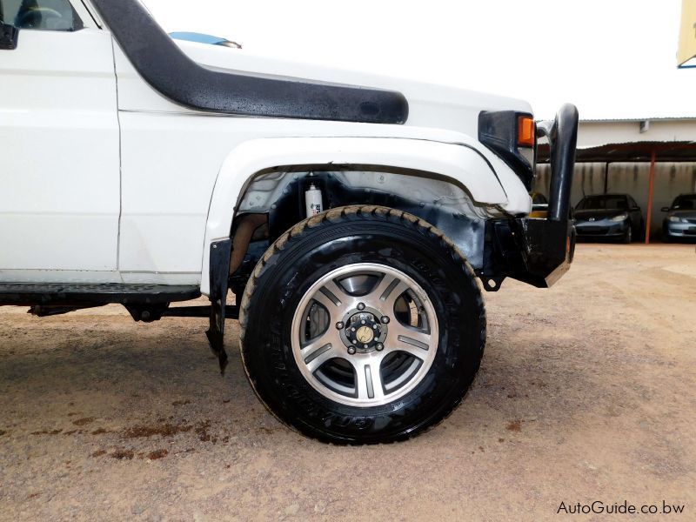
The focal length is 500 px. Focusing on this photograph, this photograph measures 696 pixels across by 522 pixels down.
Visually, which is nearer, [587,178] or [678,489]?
[678,489]

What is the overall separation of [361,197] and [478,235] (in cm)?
67

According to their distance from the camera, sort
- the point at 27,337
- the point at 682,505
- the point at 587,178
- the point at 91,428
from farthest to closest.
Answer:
the point at 587,178 > the point at 27,337 > the point at 91,428 > the point at 682,505

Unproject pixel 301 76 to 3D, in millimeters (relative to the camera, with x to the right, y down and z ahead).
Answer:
(-207, -823, 2236)

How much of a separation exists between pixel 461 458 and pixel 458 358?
0.41 metres

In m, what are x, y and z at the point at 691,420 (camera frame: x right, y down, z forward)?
(1.68, 0.78, 2.46)

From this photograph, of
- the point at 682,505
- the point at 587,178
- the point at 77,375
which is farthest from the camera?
the point at 587,178

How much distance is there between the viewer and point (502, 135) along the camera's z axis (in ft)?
7.86

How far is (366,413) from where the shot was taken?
7.09ft

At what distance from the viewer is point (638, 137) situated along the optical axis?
52.7 ft

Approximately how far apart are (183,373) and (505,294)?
154 inches

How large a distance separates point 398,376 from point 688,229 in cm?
1483

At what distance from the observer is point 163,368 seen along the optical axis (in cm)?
326

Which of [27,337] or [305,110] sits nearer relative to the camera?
[305,110]

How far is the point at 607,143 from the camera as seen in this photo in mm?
15062

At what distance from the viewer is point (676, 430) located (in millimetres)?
2357

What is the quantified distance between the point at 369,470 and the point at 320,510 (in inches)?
12.3

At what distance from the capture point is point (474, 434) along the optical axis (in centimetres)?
231

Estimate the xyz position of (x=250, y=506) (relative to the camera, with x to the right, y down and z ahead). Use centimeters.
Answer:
(-34, 86, 177)

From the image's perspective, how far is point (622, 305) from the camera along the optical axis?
519 centimetres

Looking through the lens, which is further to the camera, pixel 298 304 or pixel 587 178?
pixel 587 178

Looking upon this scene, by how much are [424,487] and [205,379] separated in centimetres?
166

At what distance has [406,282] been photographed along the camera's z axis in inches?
84.4
